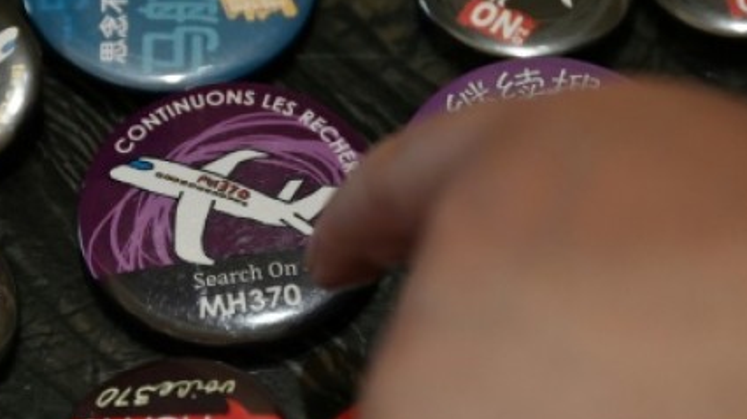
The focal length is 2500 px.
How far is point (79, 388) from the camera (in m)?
0.455
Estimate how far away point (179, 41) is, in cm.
48.7
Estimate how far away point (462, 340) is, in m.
0.337
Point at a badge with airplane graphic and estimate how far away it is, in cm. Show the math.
Position in the image: (216, 213)
Opposite edges: (128, 311), (311, 100)
Size in the image = √((311 − 128)² + (311 − 100)²) = 279 px
Physical size ≈ 5.2 cm
Depth = focal length × physical size ÷ size in the image = 2500 × 5.2 ÷ 279 = 46.6 cm
